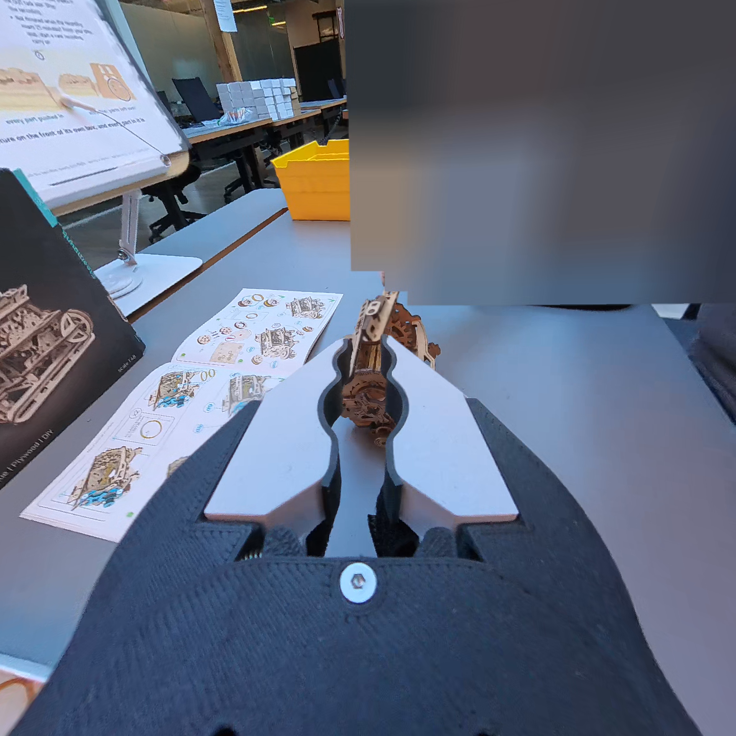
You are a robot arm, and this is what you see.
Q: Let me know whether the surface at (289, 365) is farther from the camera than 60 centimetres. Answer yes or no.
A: No
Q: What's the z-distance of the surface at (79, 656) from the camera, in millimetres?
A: Roughly 46 millimetres
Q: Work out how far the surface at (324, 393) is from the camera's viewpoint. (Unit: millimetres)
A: Roughly 98 millimetres
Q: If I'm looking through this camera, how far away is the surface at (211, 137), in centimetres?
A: Roughly 201.7 centimetres
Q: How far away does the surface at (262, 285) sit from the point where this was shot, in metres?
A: Roughly 0.423 metres
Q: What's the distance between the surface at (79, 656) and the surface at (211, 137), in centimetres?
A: Roughly 269.3 centimetres
